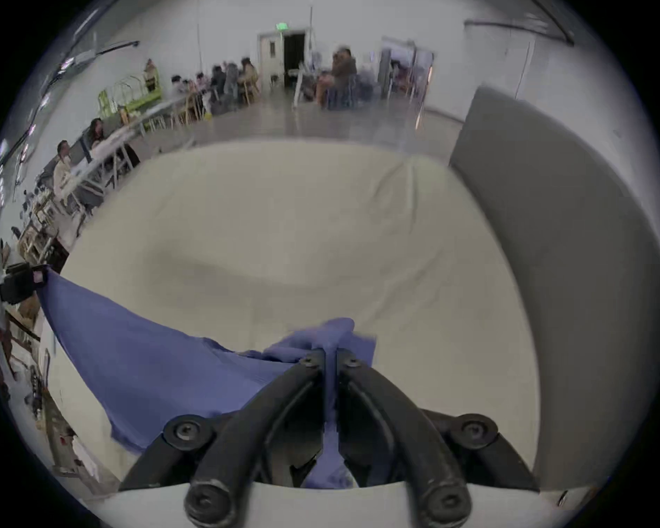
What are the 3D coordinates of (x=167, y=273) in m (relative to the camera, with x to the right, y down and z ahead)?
(-0.424, 0.024, 0.406)

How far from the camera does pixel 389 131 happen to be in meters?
2.62

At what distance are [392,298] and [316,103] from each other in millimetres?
4115

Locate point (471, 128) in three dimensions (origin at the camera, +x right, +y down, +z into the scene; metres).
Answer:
(0.646, -0.616, 0.609)

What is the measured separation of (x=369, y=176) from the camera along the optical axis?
2.275 feet

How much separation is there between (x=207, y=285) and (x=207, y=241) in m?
0.14

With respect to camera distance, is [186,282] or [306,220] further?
[306,220]

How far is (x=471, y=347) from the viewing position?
1.188 feet

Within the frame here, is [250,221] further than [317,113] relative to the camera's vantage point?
No

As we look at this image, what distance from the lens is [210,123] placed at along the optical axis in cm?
265.6

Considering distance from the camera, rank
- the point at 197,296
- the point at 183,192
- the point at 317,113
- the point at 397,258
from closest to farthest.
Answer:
the point at 197,296
the point at 397,258
the point at 183,192
the point at 317,113

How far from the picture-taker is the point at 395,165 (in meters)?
0.78

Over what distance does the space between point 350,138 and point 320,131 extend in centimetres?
43.1

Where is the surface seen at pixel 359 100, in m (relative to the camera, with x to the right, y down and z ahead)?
(0.740, -4.079, 3.812)

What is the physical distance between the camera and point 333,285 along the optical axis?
431 millimetres

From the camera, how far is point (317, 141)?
0.86 meters

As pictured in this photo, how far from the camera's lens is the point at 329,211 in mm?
563

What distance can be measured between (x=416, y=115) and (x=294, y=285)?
19.223 ft

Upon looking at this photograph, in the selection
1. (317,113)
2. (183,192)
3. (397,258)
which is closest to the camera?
(397,258)

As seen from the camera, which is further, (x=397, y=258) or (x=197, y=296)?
(x=397, y=258)

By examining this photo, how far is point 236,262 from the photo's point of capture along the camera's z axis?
1.456 ft

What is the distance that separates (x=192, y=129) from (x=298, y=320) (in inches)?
164.89

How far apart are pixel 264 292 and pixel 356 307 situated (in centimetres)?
19.8
